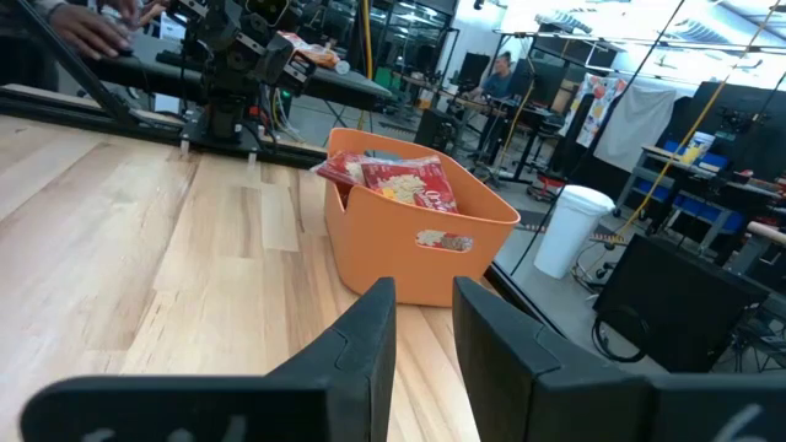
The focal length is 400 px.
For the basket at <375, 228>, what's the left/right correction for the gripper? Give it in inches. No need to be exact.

Left: 1in.

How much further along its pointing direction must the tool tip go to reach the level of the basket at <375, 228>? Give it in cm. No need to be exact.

25cm.

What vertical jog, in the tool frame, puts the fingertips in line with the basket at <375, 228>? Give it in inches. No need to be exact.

Down: 3in.

